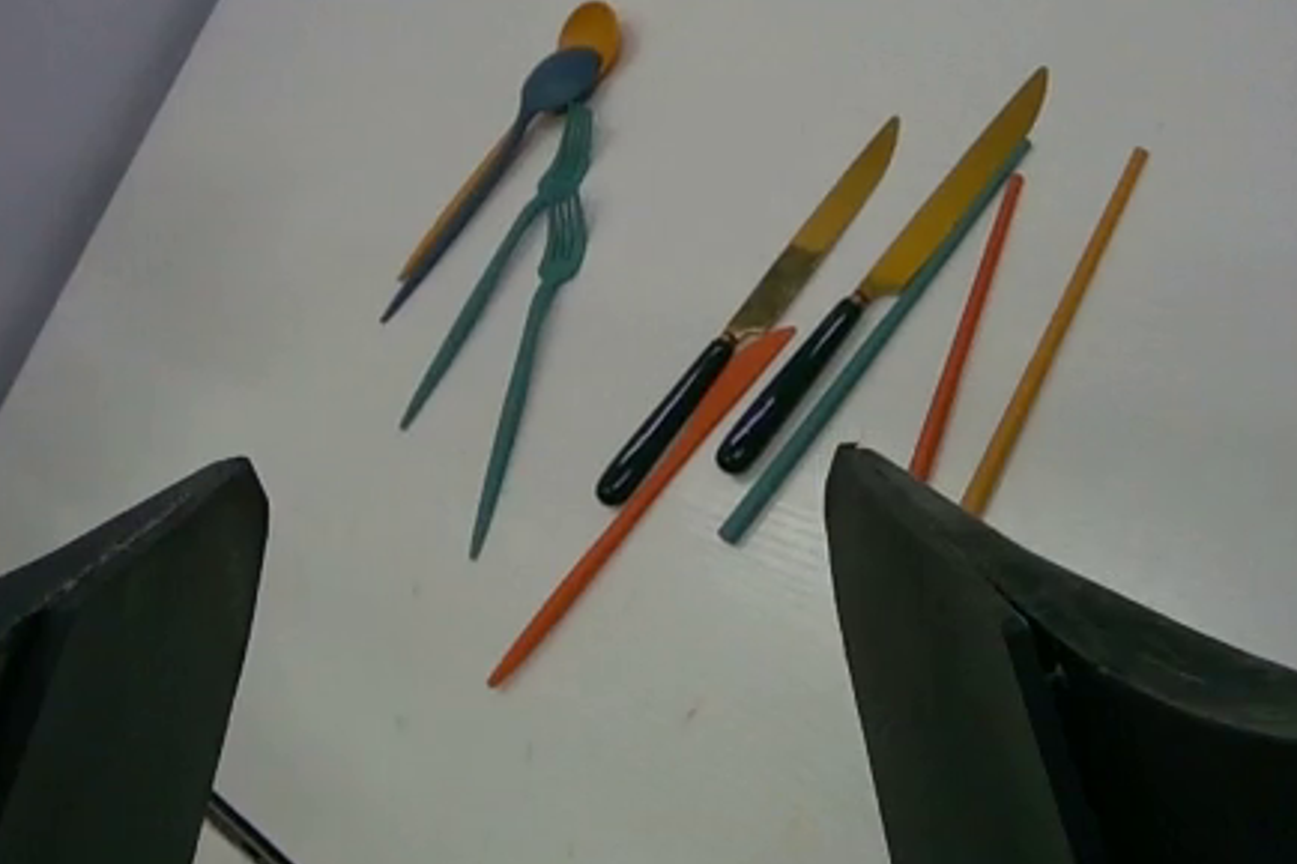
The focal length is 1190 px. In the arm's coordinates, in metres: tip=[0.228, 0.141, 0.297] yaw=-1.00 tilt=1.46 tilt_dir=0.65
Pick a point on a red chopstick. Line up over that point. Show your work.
Red chopstick: pixel (1014, 186)
Spot straight below the gripper: (1097, 807)
Offset right in the image ≈ 0.022 m (measured in the arm's xy plane; from this camera angle, the point appears left of the landing spot)
Offset up in the image ≈ 0.212 m
Image right, in the arm's axes = (cos(yaw), sin(yaw)) = (cos(-1.00), sin(-1.00)) = (0.540, -0.841)
Image up, in the arm's axes = (-sin(yaw), cos(yaw)) = (0.841, 0.540)
Move = offset right * image right + offset up * image up = 0.022 * (0.540, -0.841) + 0.212 * (0.841, 0.540) = (0.190, 0.096) m
Goal = tip + move = (0.228, 0.141) + (0.190, 0.096) = (0.418, 0.237) m
Length of the move = sqrt(0.190^2 + 0.096^2) = 0.213 m
Lined up already (within 0.02 m)? 0.213 >= 0.02, so no
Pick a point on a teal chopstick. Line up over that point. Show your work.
Teal chopstick: pixel (841, 387)
Spot straight below the gripper: (1097, 807)
Offset right in the image ≈ -0.056 m
Offset up in the image ≈ 0.152 m
Image right, in the arm's axes = (cos(yaw), sin(yaw)) = (cos(-1.00), sin(-1.00)) = (0.540, -0.841)
Image up, in the arm's axes = (-sin(yaw), cos(yaw)) = (0.841, 0.540)
Move = offset right * image right + offset up * image up = -0.056 * (0.540, -0.841) + 0.152 * (0.841, 0.540) = (0.098, 0.129) m
Goal = tip + move = (0.228, 0.141) + (0.098, 0.129) = (0.326, 0.270) m
Length of the move = sqrt(0.098^2 + 0.129^2) = 0.162 m
Lined up already (within 0.02 m)? 0.162 >= 0.02, so no
